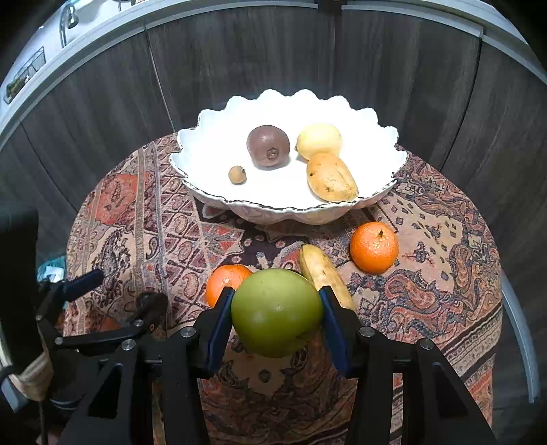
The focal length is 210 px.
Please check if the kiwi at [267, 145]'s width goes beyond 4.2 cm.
yes
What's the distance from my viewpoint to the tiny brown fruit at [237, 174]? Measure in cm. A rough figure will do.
Close to 25 cm.
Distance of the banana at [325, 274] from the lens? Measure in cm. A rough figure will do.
Approximately 16 cm.
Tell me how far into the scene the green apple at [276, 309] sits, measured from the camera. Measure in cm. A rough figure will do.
9 cm.
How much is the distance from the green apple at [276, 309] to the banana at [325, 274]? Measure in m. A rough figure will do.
0.09 m
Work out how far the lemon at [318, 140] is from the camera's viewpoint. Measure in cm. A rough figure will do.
Close to 24 cm.
